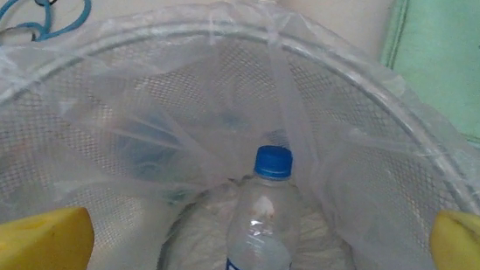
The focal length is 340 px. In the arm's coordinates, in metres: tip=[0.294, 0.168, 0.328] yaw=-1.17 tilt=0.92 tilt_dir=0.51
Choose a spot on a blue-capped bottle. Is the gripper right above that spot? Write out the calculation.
Blue-capped bottle: at (260, 243)
Where the gripper would land: (296, 253)
Error right in the image ≈ -0.027 m
Error up in the image ≈ 0.006 m
Image right, in the arm's axes = (cos(yaw), sin(yaw)) = (cos(-1.17), sin(-1.17)) = (0.390, -0.921)
Image up, in the arm's axes = (-sin(yaw), cos(yaw)) = (0.921, 0.390)
Move = error right × image right + error up × image up = -0.027 × (0.390, -0.921) + 0.006 × (0.921, 0.390) = (-0.005, 0.027) m
Target = tip + move = (0.294, 0.168) + (-0.005, 0.027) = (0.289, 0.195) m
Distance to move = √((-0.005)² + 0.027²) = 0.027 m
Lined up (within 0.02 m)? 0.027 ≥ 0.02, so no
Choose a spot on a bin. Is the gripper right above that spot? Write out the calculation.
Bin: at (381, 182)
Where the gripper would land: (296, 253)
Error right in the image ≈ 0.050 m
Error up in the image ≈ 0.029 m
Image right, in the arm's axes = (cos(yaw), sin(yaw)) = (cos(-1.17), sin(-1.17)) = (0.390, -0.921)
Image up, in the arm's axes = (-sin(yaw), cos(yaw)) = (0.921, 0.390)
Move = error right × image right + error up × image up = 0.050 × (0.390, -0.921) + 0.029 × (0.921, 0.390) = (0.046, -0.035) m
Target = tip + move = (0.294, 0.168) + (0.046, -0.035) = (0.340, 0.133) m
Distance to move = √(0.046² + (-0.035)²) = 0.058 m
Lined up (within 0.02 m)? 0.058 ≥ 0.02, so no
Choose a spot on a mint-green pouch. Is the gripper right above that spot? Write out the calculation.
Mint-green pouch: at (469, 42)
Where the gripper would land: (296, 253)
Error right in the image ≈ 0.185 m
Error up in the image ≈ 0.198 m
Image right, in the arm's axes = (cos(yaw), sin(yaw)) = (cos(-1.17), sin(-1.17)) = (0.390, -0.921)
Image up, in the arm's axes = (-sin(yaw), cos(yaw)) = (0.921, 0.390)
Move = error right × image right + error up × image up = 0.185 × (0.390, -0.921) + 0.198 × (0.921, 0.390) = (0.255, -0.093) m
Target = tip + move = (0.294, 0.168) + (0.255, -0.093) = (0.549, 0.075) m
Distance to move = √(0.255² + (-0.093)²) = 0.271 m
Lined up (within 0.02 m)? 0.271 ≥ 0.02, so no
